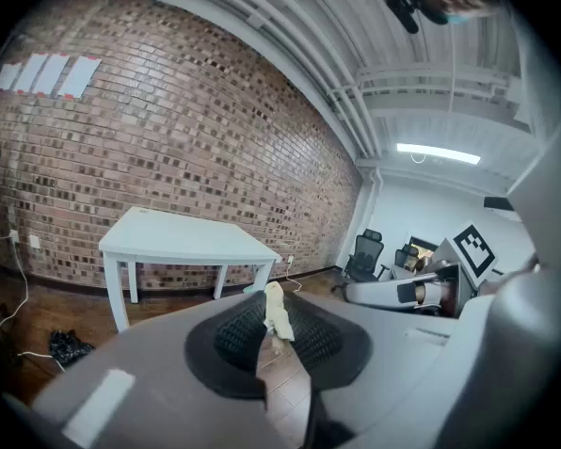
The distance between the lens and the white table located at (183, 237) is 57 centimetres.
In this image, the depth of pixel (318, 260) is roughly 257 centimetres.
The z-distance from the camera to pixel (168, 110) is 60 centimetres.
